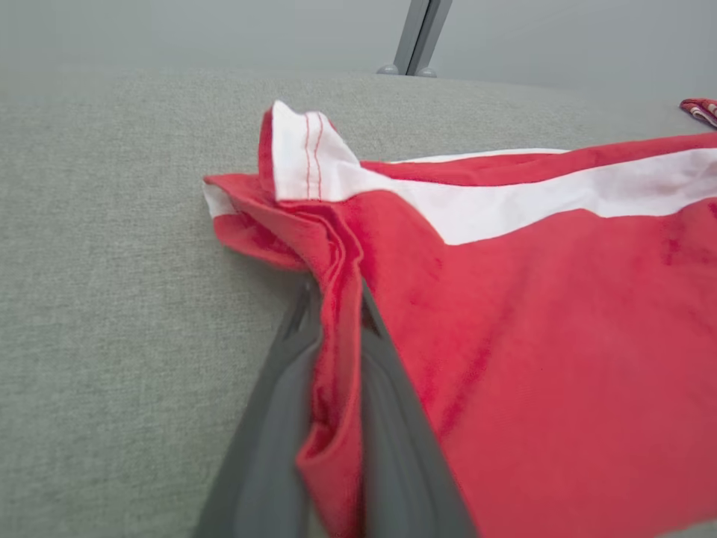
The z-distance from the camera to the point at (x=434, y=96) is 12.0 inches.
Of the point at (x=26, y=140) and the point at (x=547, y=101), nearest the camera position is the point at (x=26, y=140).
Taking depth into account, the point at (x=134, y=165) and the point at (x=28, y=110) are 3.7 inches apart.
The point at (x=186, y=184) is at a depth of 7.4 inches.
